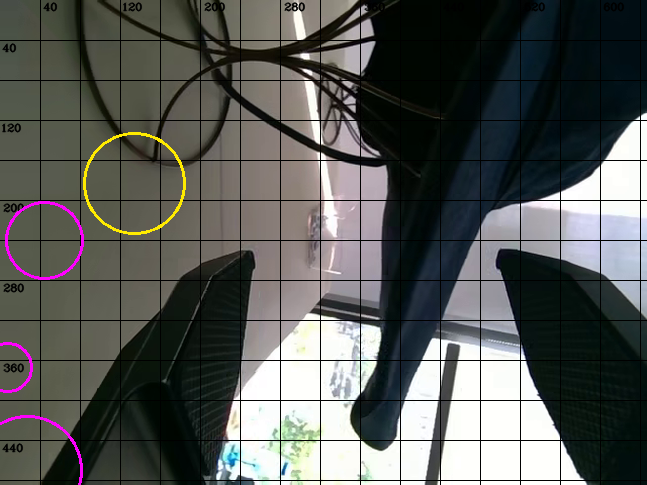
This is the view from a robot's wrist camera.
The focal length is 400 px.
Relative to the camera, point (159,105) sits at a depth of 11.1 in.
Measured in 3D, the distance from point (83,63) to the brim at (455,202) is 9.0 in.
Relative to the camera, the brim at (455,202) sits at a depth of 3.6 in.
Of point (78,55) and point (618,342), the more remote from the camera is point (78,55).
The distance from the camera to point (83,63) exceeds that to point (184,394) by 6.4 in.
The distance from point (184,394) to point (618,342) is 2.7 in.
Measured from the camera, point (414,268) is 3.9 in away.
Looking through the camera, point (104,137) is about 9.5 in away.
